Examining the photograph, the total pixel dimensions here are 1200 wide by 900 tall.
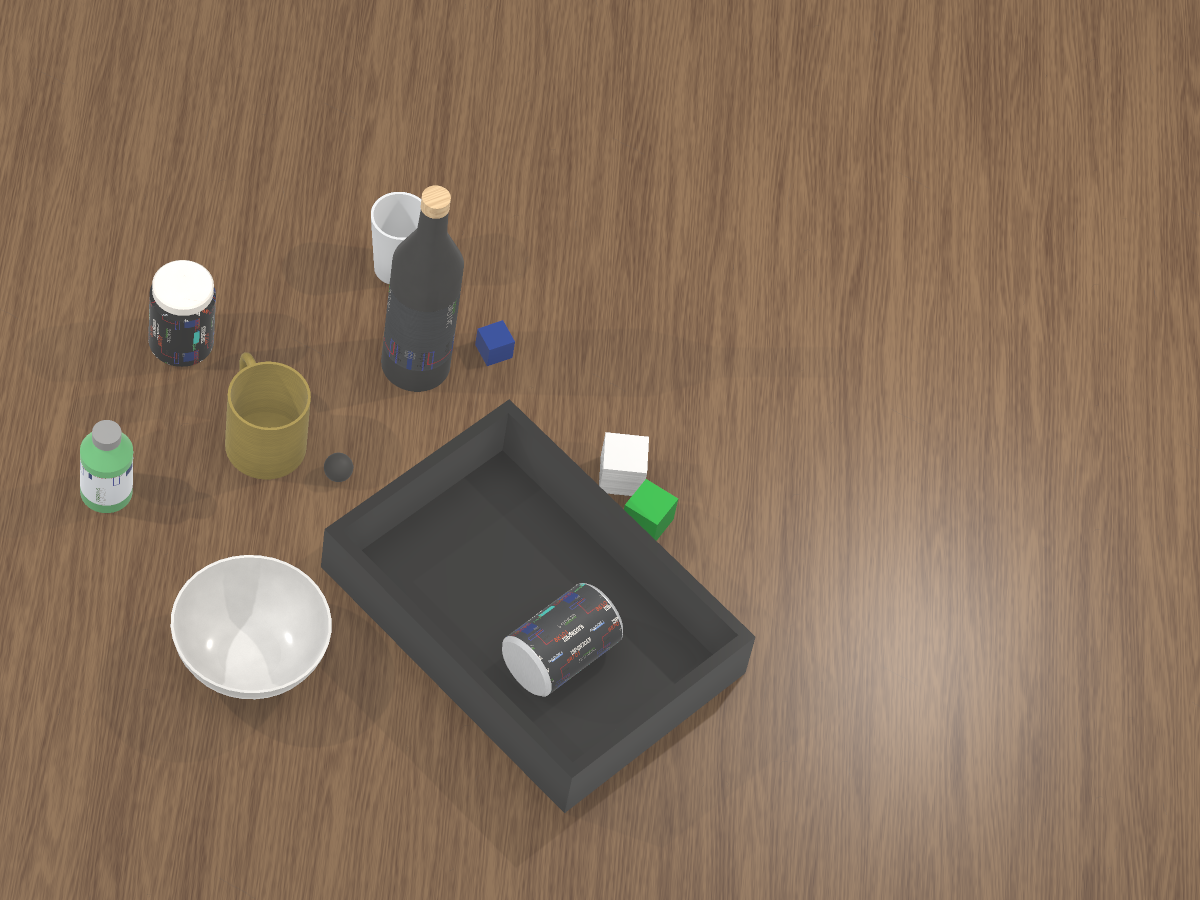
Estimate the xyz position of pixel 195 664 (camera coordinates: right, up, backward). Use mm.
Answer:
(-415, -220, -3951)

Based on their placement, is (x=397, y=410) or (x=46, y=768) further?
(x=397, y=410)

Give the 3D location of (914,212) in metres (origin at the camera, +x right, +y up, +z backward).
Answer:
(0.360, 0.272, -4.406)

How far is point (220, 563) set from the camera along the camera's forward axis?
3974 millimetres

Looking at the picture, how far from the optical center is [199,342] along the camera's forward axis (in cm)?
414.5

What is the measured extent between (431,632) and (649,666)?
24.5 centimetres

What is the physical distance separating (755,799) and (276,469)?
0.622m

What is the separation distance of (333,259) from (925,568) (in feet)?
2.436

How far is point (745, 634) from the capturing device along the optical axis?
13.064 feet

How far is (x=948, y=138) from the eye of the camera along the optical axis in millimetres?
4472

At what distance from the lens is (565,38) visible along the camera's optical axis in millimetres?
4491

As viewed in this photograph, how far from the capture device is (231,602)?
400.3 centimetres

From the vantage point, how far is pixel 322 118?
438.7 centimetres

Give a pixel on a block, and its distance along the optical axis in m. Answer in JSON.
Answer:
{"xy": [623, 463], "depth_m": 4.116}

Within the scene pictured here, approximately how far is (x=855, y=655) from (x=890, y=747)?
11.4 centimetres

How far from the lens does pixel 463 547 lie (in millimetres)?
4088

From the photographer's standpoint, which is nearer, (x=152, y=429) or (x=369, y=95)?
(x=152, y=429)

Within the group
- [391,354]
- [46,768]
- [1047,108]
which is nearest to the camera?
[46,768]

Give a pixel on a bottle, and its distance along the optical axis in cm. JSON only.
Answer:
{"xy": [106, 468], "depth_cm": 399.9}
